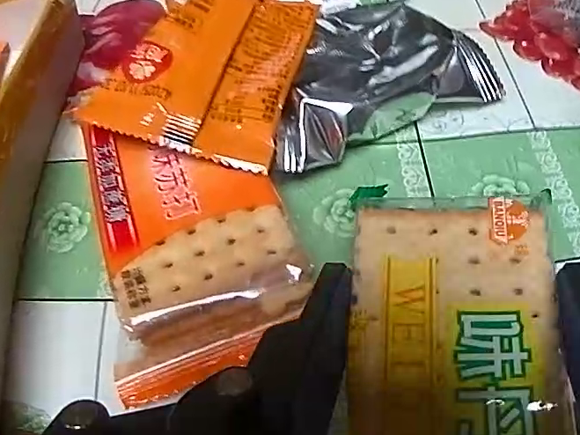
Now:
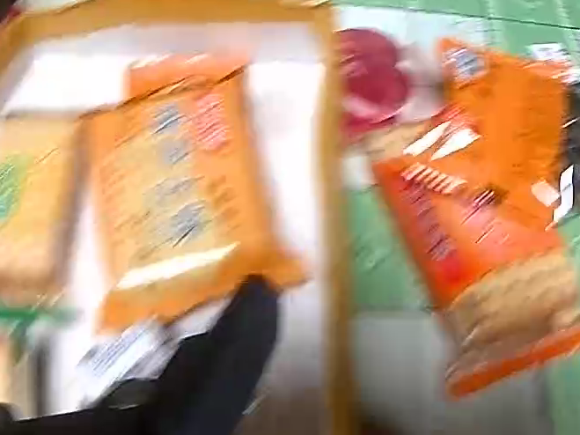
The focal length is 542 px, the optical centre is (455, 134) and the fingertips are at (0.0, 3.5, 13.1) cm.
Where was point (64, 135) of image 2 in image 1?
out of view
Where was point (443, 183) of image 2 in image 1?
[131, 135]
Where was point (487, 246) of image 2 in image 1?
[171, 208]
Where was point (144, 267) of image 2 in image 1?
out of view
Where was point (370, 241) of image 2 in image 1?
[78, 214]
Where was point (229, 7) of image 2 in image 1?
out of view
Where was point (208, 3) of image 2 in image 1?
out of view
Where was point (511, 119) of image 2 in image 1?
[223, 51]
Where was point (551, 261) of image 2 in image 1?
[256, 221]
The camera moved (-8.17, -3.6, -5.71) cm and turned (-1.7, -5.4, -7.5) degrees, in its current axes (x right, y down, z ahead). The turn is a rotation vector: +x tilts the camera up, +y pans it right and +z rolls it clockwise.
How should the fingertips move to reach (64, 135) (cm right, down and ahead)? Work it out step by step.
Same point in image 1: out of view, so can't triangulate
Depth by eye ≈ 19.1 cm
Right of the camera ≈ -17.0 cm
Down from the camera ≈ 0.0 cm
From the fingertips = (right, down, depth) - fingertips = (-17.0, 0.0, 19.1) - (0.0, 3.5, 13.1) = (-17.0, -3.5, 6.0) cm
Between the fingers? no
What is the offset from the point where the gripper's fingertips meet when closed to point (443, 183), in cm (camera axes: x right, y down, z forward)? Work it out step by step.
Same point in image 1: (131, 135)
Lens distortion: too large to triangulate
Depth by eye ≈ 21.1 cm
Right of the camera = (x - centre x) · depth / focal length = (443 - 455) · 21.1 / 542 = -0.5 cm
Down from the camera = (y - centre y) · depth / focal length = (183 - 134) · 21.1 / 542 = 1.9 cm
From the fingertips = (right, down, depth) - fingertips = (-0.5, 1.9, 21.1) - (0.0, 3.5, 13.1) = (-0.5, -1.6, 8.0) cm
Between the fingers? no
